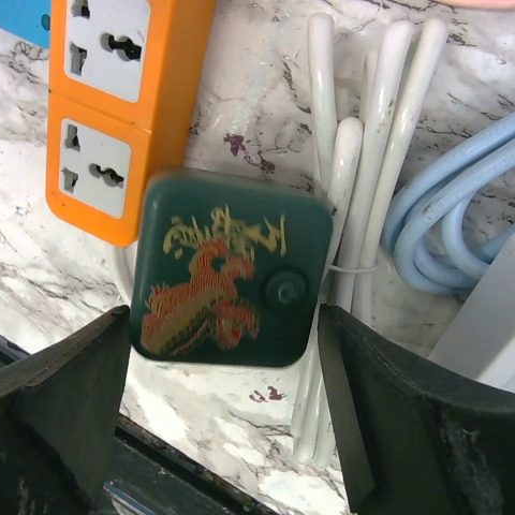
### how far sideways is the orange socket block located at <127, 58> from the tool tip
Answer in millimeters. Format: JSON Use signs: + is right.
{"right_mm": -36}

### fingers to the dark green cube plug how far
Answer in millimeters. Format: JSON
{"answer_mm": 34}

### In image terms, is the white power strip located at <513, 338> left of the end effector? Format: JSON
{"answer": false}

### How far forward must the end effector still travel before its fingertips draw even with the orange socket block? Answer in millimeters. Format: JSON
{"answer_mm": 71}

